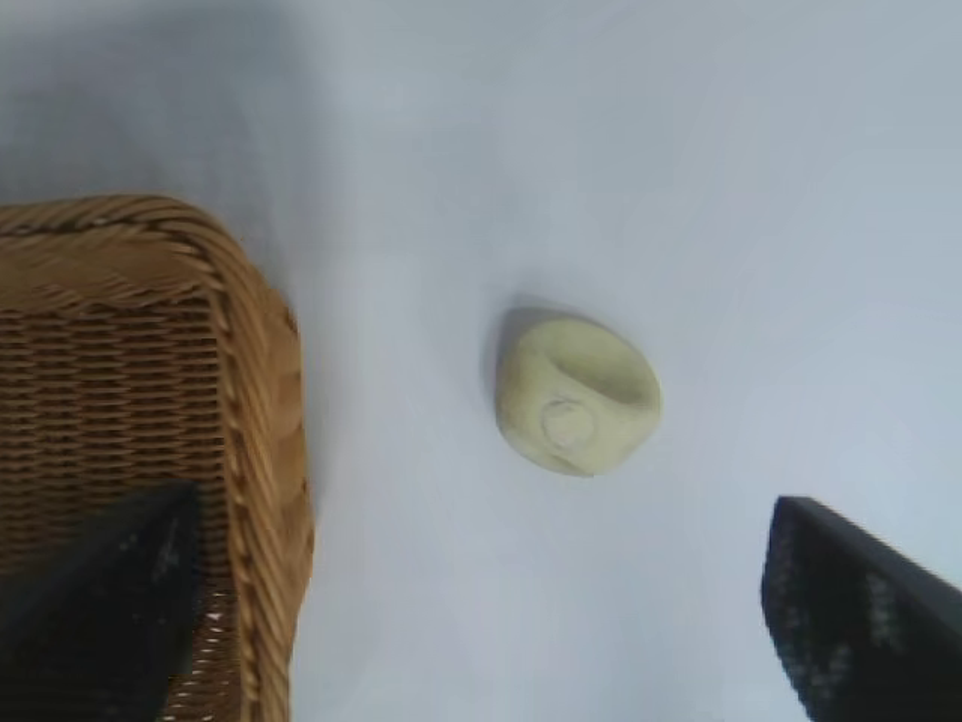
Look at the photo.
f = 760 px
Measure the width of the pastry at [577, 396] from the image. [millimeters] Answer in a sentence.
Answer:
In reality, the pastry at [577, 396] is 63 mm wide.
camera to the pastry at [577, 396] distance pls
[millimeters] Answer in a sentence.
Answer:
The pastry at [577, 396] appears at a camera distance of 269 mm.
